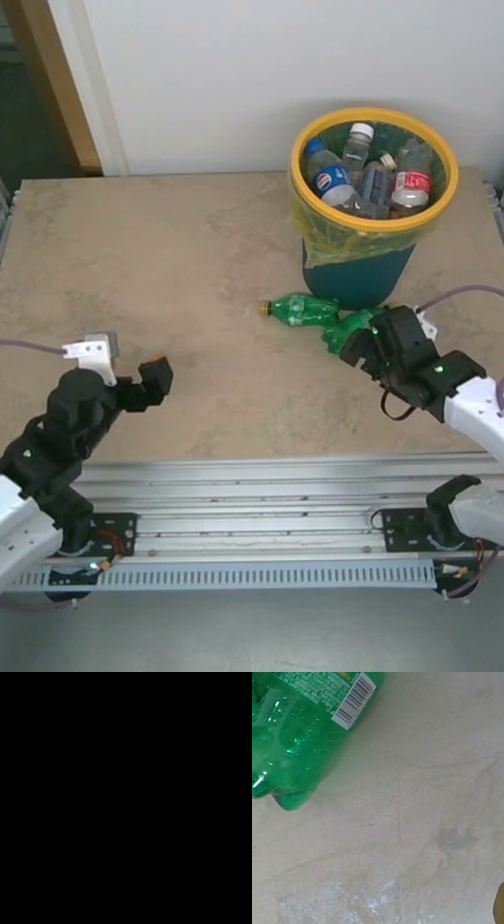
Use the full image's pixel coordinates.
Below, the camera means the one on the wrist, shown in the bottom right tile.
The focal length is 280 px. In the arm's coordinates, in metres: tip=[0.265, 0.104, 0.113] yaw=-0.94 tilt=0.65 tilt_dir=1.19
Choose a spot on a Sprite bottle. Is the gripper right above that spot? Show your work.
Sprite bottle: pixel (305, 718)
Going straight down, the gripper lands at: (412, 855)
Offset right in the image ~ -0.048 m
Offset up in the image ~ 0.080 m
Image right, in the arm's axes = (cos(yaw), sin(yaw)) = (cos(-0.94), sin(-0.94)) = (0.590, -0.808)
Image up, in the arm's axes = (-sin(yaw), cos(yaw)) = (0.808, 0.590)
Move = offset right * image right + offset up * image up = -0.048 * (0.590, -0.808) + 0.080 * (0.808, 0.590) = (0.036, 0.086) m
New position = tip + move = (0.265, 0.104) + (0.036, 0.086) = (0.301, 0.190) m
Length of the move = sqrt(0.036**2 + 0.086**2) = 0.093 m
Lined up (within 0.02 m)? 0.093 >= 0.02, so no
